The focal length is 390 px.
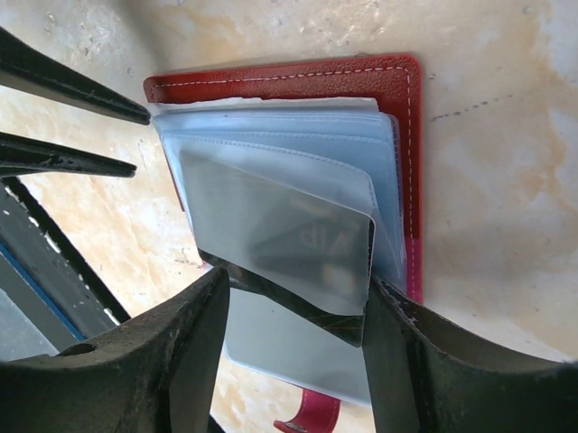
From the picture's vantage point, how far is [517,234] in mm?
117

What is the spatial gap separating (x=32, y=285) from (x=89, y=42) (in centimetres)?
21.8

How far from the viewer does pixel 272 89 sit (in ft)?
0.42

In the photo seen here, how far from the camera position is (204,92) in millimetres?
142

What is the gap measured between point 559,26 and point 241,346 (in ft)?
0.56

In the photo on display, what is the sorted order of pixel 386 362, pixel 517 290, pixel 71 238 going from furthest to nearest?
pixel 71 238 → pixel 517 290 → pixel 386 362

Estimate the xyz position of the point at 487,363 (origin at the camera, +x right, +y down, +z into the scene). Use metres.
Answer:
(0.032, 0.024, 0.062)

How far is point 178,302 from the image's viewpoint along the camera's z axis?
104 millimetres

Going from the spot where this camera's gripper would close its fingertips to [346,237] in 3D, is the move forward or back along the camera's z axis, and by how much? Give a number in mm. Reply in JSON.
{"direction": "back", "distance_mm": 20}

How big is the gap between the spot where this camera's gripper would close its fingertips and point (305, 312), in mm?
17

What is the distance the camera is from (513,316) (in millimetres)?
132

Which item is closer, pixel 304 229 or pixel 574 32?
pixel 574 32

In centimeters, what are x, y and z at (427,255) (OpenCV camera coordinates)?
(4.9, 1.4, 13.5)

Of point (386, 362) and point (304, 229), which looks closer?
point (386, 362)

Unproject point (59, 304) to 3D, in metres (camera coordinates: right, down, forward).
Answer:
(-0.176, 0.068, 0.302)

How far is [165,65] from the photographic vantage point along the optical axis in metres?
0.15

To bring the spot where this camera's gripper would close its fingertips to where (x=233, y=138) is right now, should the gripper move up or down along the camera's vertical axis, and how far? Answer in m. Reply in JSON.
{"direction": "up", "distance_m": 0.049}

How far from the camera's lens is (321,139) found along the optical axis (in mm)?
122

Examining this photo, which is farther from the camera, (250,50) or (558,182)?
(250,50)

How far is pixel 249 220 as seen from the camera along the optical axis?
14.8 cm

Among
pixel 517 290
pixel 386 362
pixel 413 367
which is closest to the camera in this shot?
pixel 413 367

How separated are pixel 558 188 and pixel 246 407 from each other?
8.92 inches

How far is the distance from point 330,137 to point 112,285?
0.20 m

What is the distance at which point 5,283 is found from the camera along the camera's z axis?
0.32m

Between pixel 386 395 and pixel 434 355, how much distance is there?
0.129 feet

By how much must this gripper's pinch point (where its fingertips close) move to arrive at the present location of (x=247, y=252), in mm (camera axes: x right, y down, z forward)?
(-18, -8, 5)

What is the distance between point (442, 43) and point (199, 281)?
0.10 m
